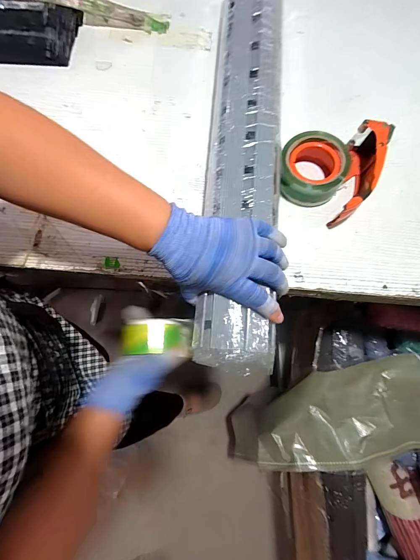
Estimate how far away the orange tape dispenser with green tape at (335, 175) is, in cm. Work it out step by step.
Endpoints: (280, 174), (381, 174)
Real span ≈ 15.0 cm
Apparent span = 381 - 280 = 101 px
Focal length ≈ 310 px
Depth = focal length × real span / apparent span = 310 × 15.0 / 101 = 46.0 cm
